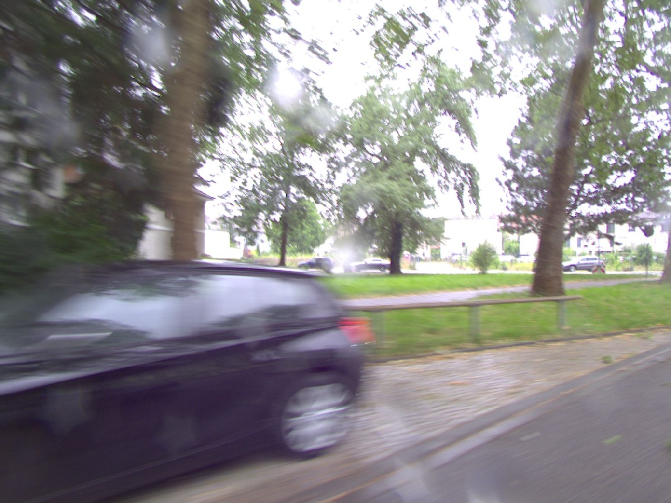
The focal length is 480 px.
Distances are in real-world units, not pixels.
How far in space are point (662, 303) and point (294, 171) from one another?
90.2 feet

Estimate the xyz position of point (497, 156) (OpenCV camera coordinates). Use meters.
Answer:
(9.10, -5.17, 27.08)

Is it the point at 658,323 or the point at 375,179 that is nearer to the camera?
the point at 658,323

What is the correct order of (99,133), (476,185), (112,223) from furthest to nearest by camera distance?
1. (476,185)
2. (112,223)
3. (99,133)

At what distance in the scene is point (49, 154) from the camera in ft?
50.2

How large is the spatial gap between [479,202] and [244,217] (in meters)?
19.0

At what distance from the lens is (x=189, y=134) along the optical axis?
6206mm

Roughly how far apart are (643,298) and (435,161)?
78.8 ft

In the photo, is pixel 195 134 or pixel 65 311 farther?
pixel 195 134

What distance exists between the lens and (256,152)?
128 ft

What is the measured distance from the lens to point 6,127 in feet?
47.0

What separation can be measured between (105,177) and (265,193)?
27324mm

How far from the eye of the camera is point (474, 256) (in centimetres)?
3326

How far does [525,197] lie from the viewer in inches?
1118

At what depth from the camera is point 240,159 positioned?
3996 cm

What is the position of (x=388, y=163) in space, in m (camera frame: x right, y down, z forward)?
(3.95, -6.34, 36.08)

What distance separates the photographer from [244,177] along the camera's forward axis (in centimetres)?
3781

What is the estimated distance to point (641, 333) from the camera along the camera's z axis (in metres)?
8.77

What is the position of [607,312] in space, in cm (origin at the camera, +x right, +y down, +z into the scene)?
(584, 126, 1039)

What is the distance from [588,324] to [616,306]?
318 cm

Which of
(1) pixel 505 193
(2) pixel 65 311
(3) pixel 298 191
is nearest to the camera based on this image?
(2) pixel 65 311

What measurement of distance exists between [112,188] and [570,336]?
9.90 m

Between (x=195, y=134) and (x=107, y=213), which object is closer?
(x=195, y=134)
